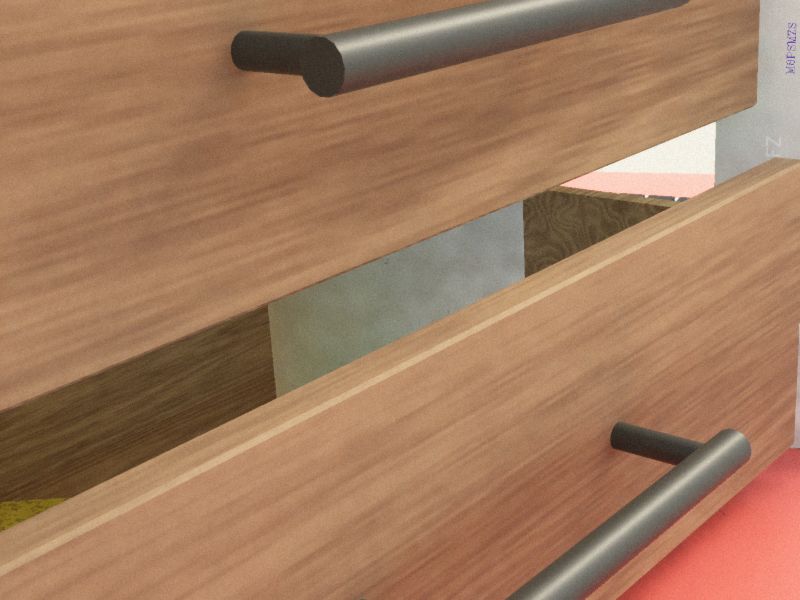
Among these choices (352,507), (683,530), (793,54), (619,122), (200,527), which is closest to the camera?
(200,527)

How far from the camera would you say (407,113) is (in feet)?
0.976

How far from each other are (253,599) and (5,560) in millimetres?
60

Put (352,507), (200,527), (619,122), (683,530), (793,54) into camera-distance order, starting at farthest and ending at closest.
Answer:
(793,54) > (683,530) > (619,122) > (352,507) > (200,527)

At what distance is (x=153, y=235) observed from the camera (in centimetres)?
24.6

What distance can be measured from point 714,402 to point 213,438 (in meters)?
0.208

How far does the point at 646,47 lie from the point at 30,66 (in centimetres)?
21.0

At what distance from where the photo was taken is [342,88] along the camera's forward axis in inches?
9.02

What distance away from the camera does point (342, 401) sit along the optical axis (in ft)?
0.878

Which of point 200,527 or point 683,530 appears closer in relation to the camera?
point 200,527

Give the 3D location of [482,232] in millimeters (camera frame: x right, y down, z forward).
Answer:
(26, -21, 405)

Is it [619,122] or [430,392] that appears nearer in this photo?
[430,392]

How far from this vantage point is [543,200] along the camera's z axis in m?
0.497

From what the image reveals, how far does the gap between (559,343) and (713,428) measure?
0.105 m

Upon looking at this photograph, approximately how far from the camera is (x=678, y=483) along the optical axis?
32.4 cm

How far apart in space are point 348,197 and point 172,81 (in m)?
0.057

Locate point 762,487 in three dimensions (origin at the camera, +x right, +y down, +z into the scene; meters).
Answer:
(0.132, 0.068, 0.471)

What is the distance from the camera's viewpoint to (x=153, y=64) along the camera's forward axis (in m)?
0.239

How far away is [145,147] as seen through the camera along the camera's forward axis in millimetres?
240

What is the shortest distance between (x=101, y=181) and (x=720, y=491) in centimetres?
26.3

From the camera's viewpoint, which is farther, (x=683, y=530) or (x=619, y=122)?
(x=683, y=530)

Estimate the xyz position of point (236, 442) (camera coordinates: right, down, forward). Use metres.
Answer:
(-0.031, 0.027, 0.249)

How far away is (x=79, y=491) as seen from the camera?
0.463 meters
